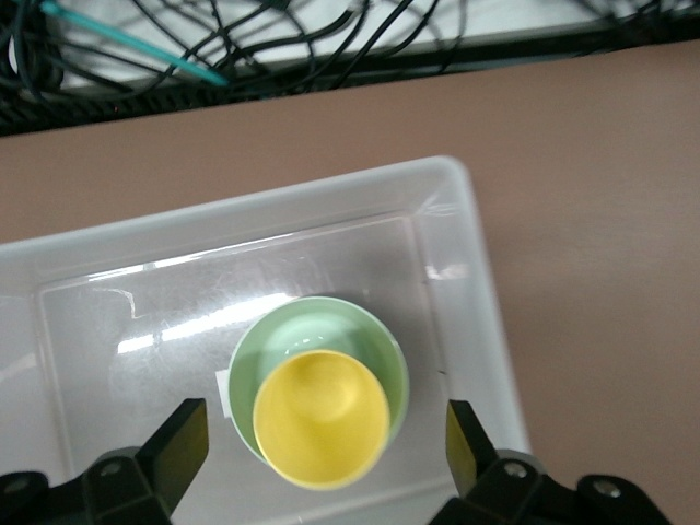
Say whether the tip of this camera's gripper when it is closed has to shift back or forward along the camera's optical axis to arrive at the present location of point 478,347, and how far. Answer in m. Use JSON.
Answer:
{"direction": "forward", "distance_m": 0.096}

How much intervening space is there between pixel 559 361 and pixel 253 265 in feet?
0.84

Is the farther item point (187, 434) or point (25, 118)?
point (25, 118)

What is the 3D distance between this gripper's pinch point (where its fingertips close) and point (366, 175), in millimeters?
134

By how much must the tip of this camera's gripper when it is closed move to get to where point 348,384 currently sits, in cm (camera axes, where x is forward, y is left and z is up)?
(13.2, -0.7, -2.0)

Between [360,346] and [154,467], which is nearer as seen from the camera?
[154,467]

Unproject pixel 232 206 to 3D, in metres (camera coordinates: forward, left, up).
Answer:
(0.231, 0.066, 0.033)

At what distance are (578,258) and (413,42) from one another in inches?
8.84

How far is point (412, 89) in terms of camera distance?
1.127 ft

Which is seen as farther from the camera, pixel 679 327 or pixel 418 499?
pixel 679 327

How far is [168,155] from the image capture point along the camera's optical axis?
12.96 inches

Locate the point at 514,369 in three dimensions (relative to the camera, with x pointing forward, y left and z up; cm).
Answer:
(33.6, -12.8, -8.1)

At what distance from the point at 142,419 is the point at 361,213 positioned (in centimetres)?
22.7

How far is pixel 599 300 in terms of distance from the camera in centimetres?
34.3

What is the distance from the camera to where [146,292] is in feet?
1.06

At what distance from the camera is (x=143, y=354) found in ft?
1.05

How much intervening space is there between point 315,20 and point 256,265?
0.678 ft

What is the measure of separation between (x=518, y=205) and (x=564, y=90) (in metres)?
0.11

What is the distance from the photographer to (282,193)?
0.758 ft

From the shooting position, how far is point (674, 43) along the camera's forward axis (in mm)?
361

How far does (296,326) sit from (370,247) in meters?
0.08

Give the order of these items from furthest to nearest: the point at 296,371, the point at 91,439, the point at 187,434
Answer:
1. the point at 91,439
2. the point at 296,371
3. the point at 187,434

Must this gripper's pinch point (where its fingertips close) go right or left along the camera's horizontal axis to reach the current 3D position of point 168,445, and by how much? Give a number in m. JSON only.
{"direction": "left", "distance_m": 0.043}

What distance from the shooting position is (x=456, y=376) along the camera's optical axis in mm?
319

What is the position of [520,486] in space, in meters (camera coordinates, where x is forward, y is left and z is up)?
(0.099, -0.039, -0.052)

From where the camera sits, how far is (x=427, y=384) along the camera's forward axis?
1.085 feet

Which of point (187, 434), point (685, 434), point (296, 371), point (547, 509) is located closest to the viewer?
point (547, 509)
